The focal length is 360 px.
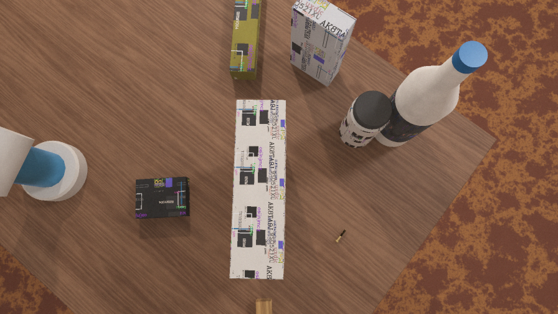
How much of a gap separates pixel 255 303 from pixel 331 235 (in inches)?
6.83

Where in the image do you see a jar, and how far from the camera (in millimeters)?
[365, 118], 535 millimeters

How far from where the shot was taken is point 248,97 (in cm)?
69.6

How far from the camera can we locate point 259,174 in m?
0.377

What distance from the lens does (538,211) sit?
140.0 centimetres

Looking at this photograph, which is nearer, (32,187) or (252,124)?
(252,124)

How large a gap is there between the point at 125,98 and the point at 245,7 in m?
0.287

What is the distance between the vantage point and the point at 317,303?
2.063 ft

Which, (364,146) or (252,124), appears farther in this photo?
(364,146)

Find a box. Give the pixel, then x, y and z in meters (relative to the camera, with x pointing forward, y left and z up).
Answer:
(319,38), at (0.551, -0.062, 0.179)

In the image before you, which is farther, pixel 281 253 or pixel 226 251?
pixel 226 251

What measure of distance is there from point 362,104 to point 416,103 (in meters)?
0.082

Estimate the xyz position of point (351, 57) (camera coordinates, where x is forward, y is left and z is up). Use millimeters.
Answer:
(706, -141, 192)

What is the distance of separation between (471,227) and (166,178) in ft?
4.010

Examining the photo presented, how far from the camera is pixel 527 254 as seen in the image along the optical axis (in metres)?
1.373

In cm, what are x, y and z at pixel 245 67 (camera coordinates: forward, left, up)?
(66.6, 6.2, 16.3)

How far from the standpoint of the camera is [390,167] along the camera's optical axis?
2.190ft

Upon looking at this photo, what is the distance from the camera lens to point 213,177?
67.1 centimetres

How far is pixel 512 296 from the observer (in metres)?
1.348
